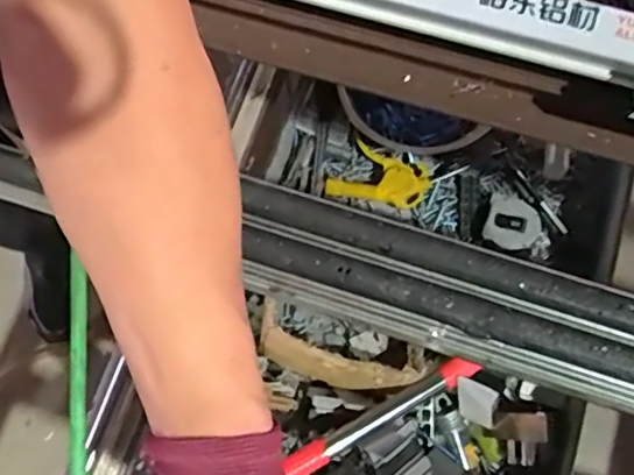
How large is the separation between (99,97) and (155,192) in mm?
50

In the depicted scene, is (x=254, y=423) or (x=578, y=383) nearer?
(x=254, y=423)

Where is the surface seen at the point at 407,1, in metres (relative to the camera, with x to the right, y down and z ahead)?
(0.048, -0.126, 0.353)

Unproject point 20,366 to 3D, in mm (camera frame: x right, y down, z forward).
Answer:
(-565, 245, 1258)

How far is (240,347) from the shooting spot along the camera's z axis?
1.025 feet

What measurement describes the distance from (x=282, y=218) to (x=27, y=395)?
1.00 meters

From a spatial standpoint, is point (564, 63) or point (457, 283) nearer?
point (564, 63)

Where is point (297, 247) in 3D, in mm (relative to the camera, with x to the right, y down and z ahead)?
(-13, 7, 445)

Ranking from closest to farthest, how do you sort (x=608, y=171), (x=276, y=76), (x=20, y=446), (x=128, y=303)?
(x=128, y=303), (x=276, y=76), (x=608, y=171), (x=20, y=446)

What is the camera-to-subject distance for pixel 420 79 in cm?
40.2

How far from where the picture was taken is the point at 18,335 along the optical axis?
1261 mm

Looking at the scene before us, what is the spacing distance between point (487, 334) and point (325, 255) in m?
0.12

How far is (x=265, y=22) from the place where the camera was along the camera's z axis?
1.340 ft

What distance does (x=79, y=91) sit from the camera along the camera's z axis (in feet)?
0.98

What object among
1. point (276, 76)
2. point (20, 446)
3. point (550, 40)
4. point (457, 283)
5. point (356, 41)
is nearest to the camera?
point (550, 40)

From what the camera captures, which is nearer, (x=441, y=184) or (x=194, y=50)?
(x=194, y=50)

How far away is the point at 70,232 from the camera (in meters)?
0.32

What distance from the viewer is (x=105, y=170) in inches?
11.72

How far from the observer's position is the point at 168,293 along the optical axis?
0.992 ft

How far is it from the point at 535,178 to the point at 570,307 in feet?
1.43

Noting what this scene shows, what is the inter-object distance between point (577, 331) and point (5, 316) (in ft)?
3.72

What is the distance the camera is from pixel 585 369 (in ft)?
1.41

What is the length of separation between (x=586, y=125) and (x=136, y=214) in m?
0.26
